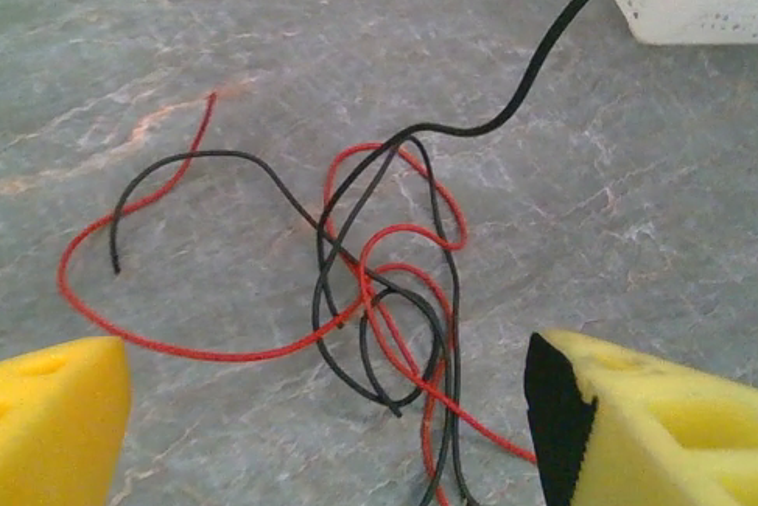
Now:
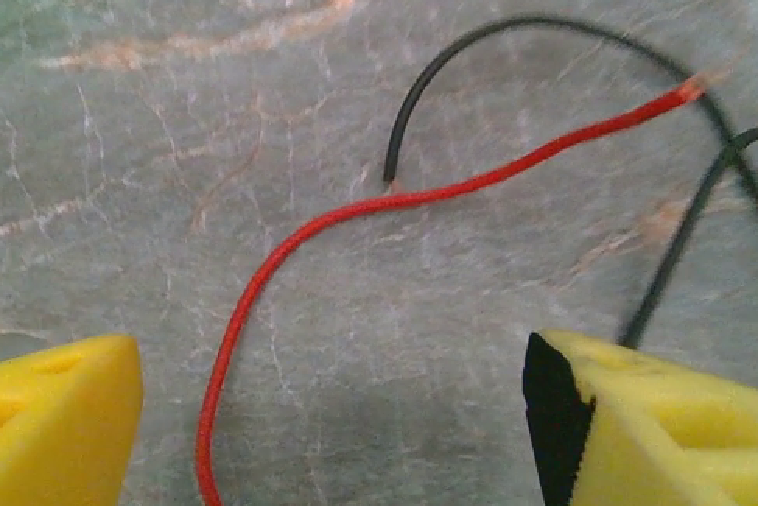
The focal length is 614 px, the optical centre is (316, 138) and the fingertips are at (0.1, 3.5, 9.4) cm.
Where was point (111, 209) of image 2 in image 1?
[26, 269]
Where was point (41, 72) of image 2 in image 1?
out of view
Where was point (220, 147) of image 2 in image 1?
[82, 225]
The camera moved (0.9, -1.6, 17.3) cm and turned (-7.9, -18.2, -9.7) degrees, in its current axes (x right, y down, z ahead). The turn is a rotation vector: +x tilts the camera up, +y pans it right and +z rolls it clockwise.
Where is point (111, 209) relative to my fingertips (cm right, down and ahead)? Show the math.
Same point in image 1: (26, 269)
Lens distortion: small
With the camera's turn undone = (26, 269) rotated by (7.9, 18.2, 9.7) degrees = (233, 145)
Parallax in x = 233 - 111 = 122 px
Pixels from centre = 233 - 316 = -83 px
Depth = (focal length * move right - pixels from centre * move ahead) / parallax = (614 * 0.9 - (-83) * 17.3) / 122 = (552.6 - (-1435.9)) / 122 = 1988.5 / 122 = 16.3 cm
Right of the camera = (x - centre x) * depth / focal length = (111 - 316) * 16.3 / 614 = -5.4 cm
Down from the camera = (y - centre y) * depth / focal length = (209 - 138) * 16.3 / 614 = 1.9 cm
Offset = (right, down, depth) - fingertips = (-5.4, 1.9, 16.3) - (0.1, 3.5, 9.4) = (-5.5, -1.6, 6.9) cm
Is that point where the fingertips would close? no
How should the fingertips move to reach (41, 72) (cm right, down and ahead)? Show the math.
Same point in image 1: out of view, so can't triangulate
Depth: about 18.8 cm
Right of the camera = (x - centre x) * depth / focal length = (41 - 316) * 18.8 / 614 = -8.4 cm
Down from the camera = (y - centre y) * depth / focal length = (72 - 138) * 18.8 / 614 = -2.0 cm
Offset = (right, down, depth) - fingertips = (-8.4, -2.0, 18.8) - (0.1, 3.5, 9.4) = (-8.5, -5.5, 9.4) cm
Is that point where the fingertips would close? no
